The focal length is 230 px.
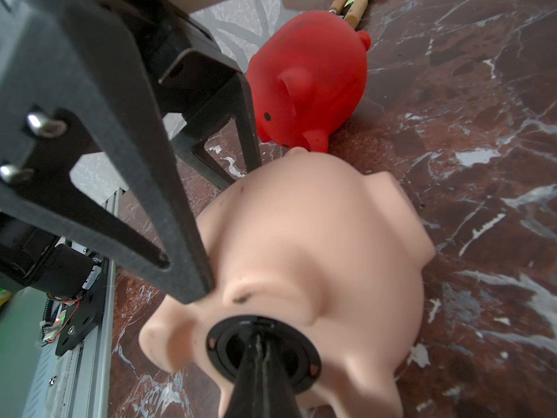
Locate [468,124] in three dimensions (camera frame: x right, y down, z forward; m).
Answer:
(0.137, -0.057, 0.183)

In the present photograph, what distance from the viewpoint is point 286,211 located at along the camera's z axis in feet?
0.252

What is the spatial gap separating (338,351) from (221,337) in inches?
1.64

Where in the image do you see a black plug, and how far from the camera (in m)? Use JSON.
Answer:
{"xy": [307, 362], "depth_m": 0.083}

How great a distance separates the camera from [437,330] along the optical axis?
0.123 m

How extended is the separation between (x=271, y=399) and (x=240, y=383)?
10 millimetres

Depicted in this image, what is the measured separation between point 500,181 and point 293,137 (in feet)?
0.477

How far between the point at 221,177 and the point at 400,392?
0.147 meters

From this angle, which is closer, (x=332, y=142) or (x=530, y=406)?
(x=530, y=406)

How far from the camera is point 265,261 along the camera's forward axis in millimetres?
67

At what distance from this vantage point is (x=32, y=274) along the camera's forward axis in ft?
0.913

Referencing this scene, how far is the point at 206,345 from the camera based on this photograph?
0.291 feet

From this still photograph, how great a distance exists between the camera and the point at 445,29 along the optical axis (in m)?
0.263

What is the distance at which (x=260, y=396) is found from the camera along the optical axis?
64 mm

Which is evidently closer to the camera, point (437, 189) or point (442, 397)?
point (442, 397)

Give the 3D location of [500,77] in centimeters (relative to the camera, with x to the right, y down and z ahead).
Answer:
(16.8, -9.3, 19.3)

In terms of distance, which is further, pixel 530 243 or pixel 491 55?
pixel 491 55

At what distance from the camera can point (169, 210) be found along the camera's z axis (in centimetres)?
6.5

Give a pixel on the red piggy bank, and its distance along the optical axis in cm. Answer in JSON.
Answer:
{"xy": [310, 80], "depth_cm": 19.0}
